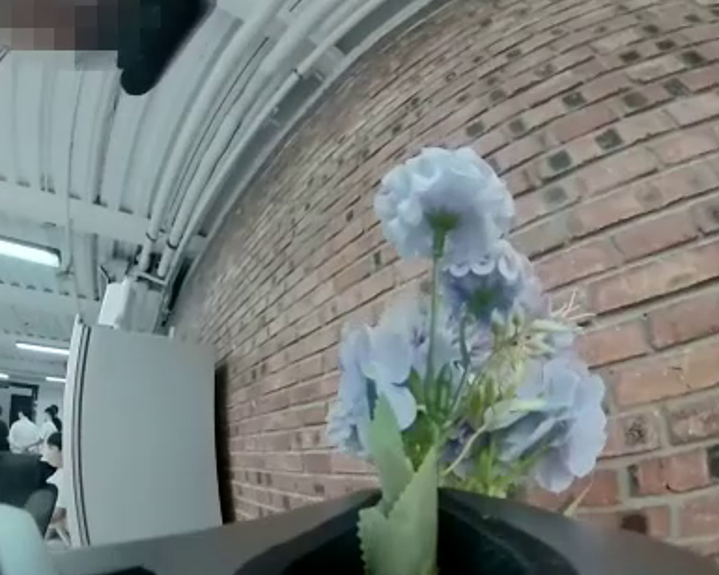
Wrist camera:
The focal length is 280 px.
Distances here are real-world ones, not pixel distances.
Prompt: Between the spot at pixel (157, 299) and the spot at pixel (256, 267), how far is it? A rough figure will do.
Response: 208 cm.

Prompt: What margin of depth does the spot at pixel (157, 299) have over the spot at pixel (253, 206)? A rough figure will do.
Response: 112 cm.

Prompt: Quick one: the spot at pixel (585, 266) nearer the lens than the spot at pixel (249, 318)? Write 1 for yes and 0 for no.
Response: 1

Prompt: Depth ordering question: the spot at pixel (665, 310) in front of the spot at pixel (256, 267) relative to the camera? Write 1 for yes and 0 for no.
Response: 1

